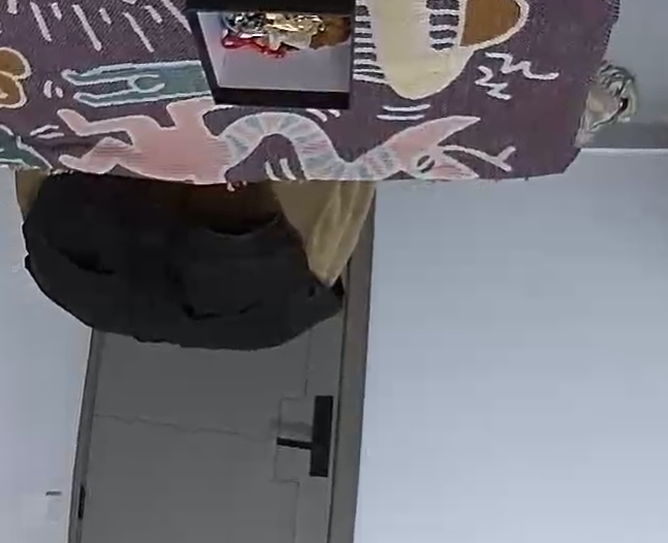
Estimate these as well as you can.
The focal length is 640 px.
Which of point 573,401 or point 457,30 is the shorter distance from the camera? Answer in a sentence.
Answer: Of point 573,401 and point 457,30, the camera is closer to point 457,30.
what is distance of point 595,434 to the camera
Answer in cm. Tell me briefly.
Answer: The distance between the lens and point 595,434 is 168.6 centimeters.
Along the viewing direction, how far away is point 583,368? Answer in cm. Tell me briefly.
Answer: The depth of point 583,368 is 174.6 centimeters.
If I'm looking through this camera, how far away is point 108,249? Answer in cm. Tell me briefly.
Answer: The depth of point 108,249 is 88.7 centimeters.
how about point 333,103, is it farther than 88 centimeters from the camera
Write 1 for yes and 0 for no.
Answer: 0
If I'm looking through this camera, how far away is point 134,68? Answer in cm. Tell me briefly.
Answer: Point 134,68 lies at roughly 51.9 centimeters from the camera.
